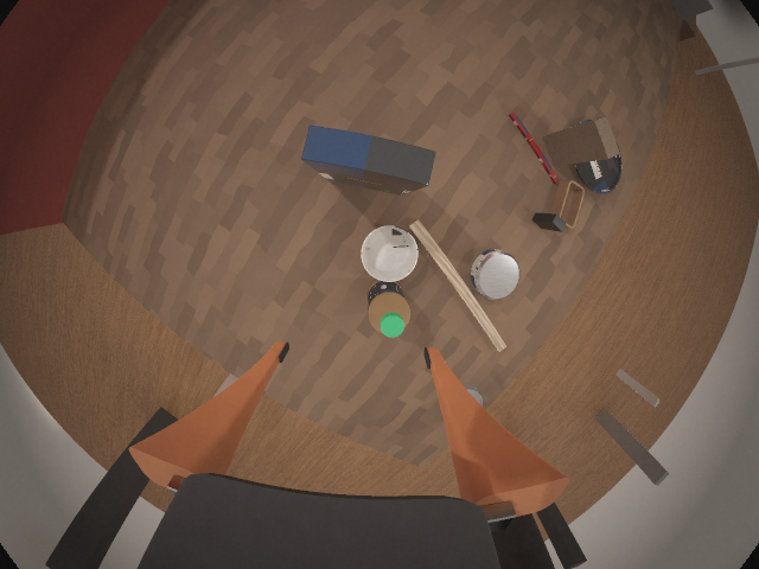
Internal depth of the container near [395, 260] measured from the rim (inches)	2 in
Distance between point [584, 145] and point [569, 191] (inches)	5 in
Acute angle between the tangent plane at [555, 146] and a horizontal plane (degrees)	90 degrees
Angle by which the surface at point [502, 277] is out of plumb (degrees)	90 degrees
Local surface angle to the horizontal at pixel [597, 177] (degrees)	0 degrees
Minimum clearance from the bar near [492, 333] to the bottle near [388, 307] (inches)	3 in
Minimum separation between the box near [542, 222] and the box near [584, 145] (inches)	4 in
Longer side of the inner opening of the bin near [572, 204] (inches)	3 in
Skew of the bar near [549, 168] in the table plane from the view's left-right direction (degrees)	50 degrees
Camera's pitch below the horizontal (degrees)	75 degrees
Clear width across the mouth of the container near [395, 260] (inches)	3 in
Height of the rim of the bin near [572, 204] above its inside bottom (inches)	1 in
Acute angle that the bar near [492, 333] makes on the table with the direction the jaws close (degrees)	50 degrees
